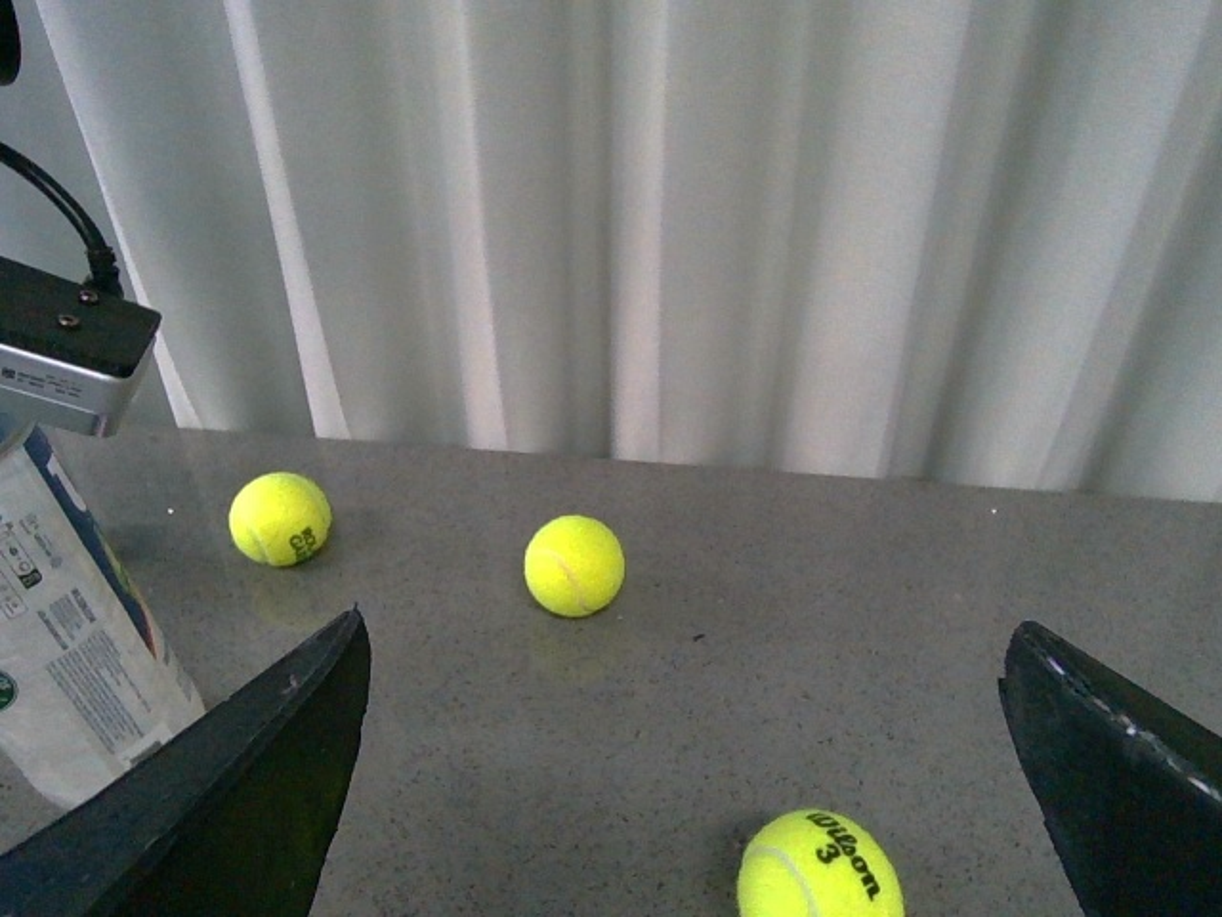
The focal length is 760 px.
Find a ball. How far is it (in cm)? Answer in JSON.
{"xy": [820, 868], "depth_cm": 30.9}
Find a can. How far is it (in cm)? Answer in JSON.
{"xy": [77, 671], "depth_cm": 31.2}
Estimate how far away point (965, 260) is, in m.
0.623
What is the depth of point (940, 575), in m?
0.576
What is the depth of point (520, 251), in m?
0.636
